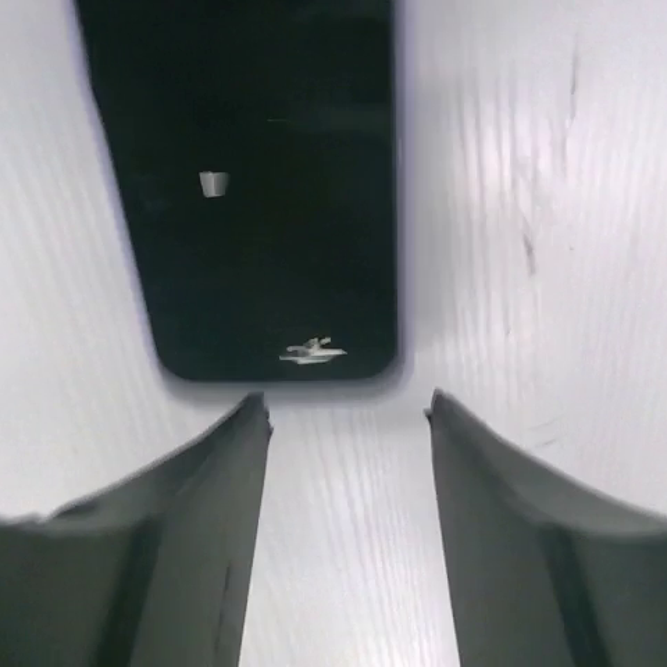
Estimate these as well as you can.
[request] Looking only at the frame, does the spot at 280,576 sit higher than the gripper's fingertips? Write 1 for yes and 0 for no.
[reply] 0
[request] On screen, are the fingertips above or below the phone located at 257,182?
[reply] below
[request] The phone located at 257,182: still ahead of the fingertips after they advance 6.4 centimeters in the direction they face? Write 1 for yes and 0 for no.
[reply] 0
